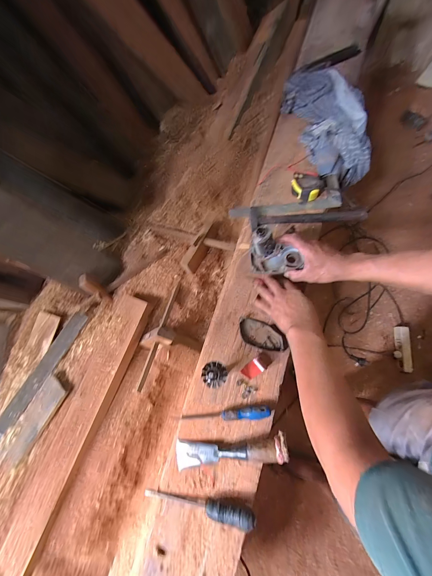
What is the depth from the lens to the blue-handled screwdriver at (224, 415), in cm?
56.2
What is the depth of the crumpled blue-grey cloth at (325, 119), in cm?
73.3
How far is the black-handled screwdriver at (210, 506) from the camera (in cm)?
51.6
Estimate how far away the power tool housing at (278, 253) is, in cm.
57.1
